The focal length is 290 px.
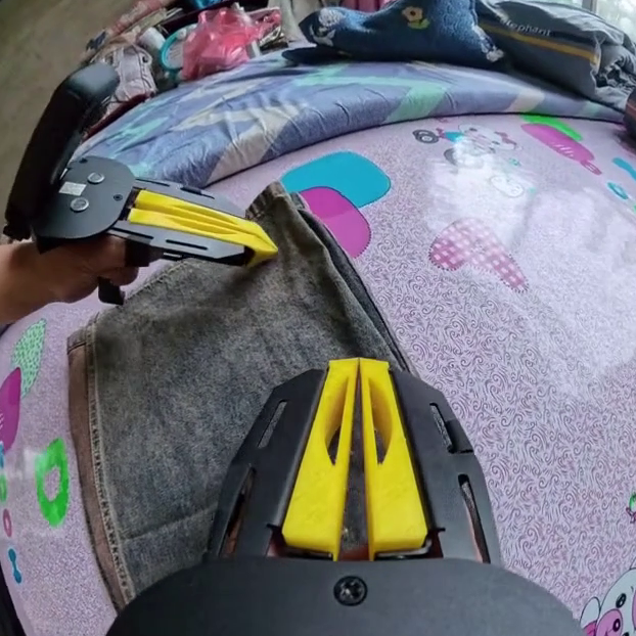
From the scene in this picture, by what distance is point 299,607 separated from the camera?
0.110ft

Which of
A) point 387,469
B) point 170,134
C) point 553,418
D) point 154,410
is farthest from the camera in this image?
point 170,134

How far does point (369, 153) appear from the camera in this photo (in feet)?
1.213

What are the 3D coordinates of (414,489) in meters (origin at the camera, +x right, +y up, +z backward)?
(0.024, -0.043, -0.061)

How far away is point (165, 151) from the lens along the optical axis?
420 millimetres

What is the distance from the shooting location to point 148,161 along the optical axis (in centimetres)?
41.9

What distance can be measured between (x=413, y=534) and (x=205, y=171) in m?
0.462

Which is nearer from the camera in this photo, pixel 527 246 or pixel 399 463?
pixel 399 463

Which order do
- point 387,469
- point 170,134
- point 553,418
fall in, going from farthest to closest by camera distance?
point 170,134 > point 553,418 > point 387,469

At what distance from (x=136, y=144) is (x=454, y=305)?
694 mm

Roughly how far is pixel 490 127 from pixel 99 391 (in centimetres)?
67.1

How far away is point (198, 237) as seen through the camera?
19.9 cm

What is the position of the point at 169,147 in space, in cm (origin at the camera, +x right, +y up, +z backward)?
(-25.8, 30.0, -42.7)

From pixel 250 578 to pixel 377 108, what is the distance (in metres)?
0.522

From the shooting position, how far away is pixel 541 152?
1.113 ft

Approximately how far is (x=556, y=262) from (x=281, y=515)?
0.322 meters

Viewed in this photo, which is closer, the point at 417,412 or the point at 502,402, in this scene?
the point at 417,412

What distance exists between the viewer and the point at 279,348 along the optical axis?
22.7 cm

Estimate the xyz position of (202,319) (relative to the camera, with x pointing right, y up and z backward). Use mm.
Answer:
(-107, 1, -260)

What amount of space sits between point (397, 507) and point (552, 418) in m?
0.189

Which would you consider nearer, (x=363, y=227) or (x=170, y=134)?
(x=363, y=227)

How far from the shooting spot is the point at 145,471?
0.196 metres

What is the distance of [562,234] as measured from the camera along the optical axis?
246 millimetres
